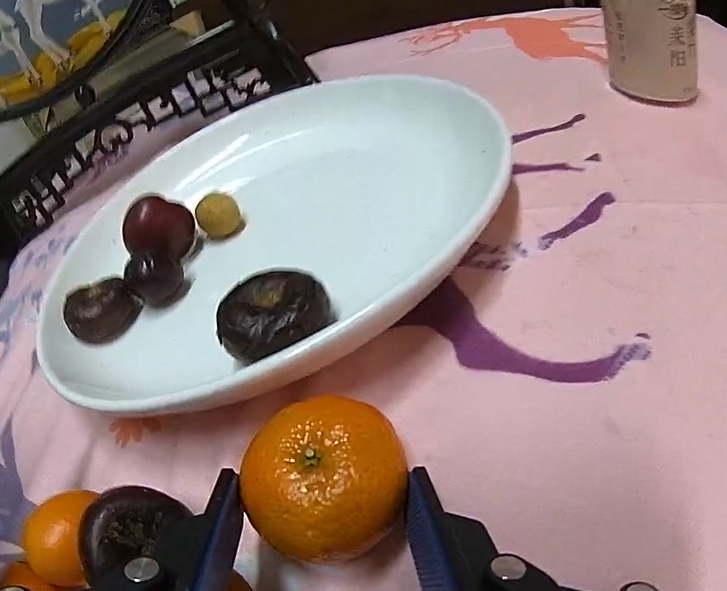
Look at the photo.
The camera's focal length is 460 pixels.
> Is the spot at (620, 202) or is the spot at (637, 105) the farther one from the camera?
The farther one is the spot at (637, 105).
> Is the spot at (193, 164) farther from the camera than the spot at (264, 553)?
Yes.
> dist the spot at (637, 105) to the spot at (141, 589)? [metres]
Roughly 0.324 metres.
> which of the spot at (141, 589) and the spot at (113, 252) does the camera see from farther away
The spot at (113, 252), I'd say.
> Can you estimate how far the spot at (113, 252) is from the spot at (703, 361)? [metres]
My estimate is 0.312 metres.
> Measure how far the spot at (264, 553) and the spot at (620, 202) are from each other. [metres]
It's about 0.197 metres.
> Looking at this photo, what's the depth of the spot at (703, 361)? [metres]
Estimated at 0.120 metres.
